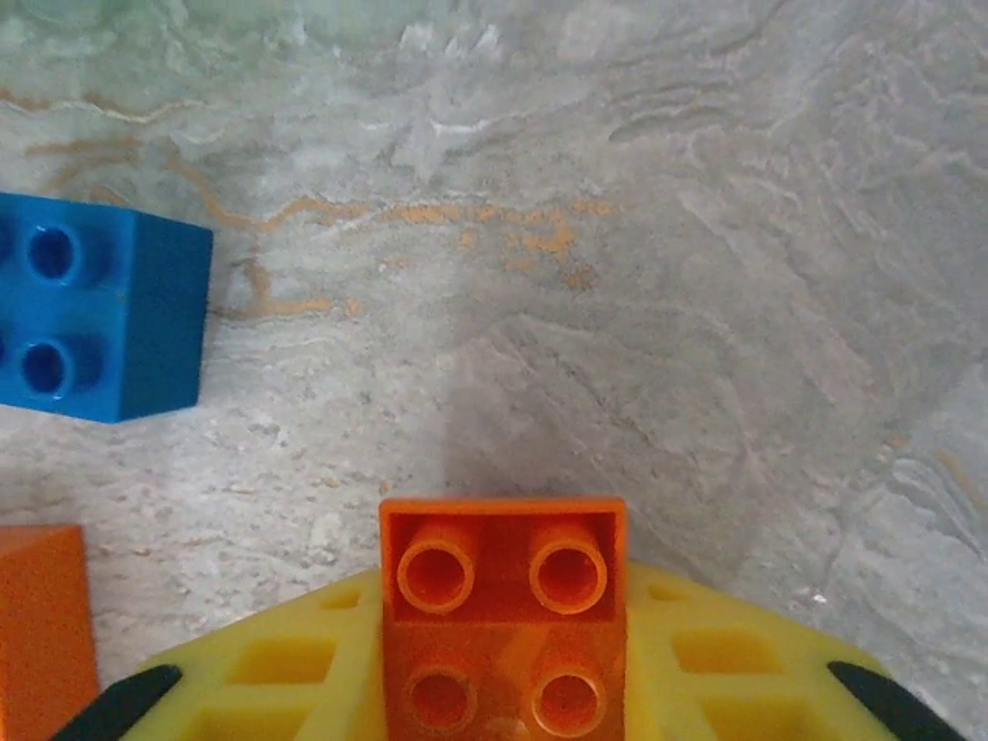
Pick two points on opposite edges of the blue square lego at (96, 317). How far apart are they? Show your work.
Real size: about 3.1 cm
Edges: (87, 419), (107, 206)
Size in the image = sqrt((107 - 87)^2 + (419 - 206)^2) = 214 px
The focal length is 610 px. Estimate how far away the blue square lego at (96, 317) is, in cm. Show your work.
Depth = focal length * real size / size in the image = 610 * 3.1 / 214 = 8.8 cm
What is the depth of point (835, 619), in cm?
9.4
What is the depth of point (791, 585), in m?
0.094
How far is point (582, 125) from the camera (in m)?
0.094
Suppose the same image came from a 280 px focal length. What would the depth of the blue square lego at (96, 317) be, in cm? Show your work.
Depth = focal length * real size / size in the image = 280 * 3.1 / 214 = 4.1 cm
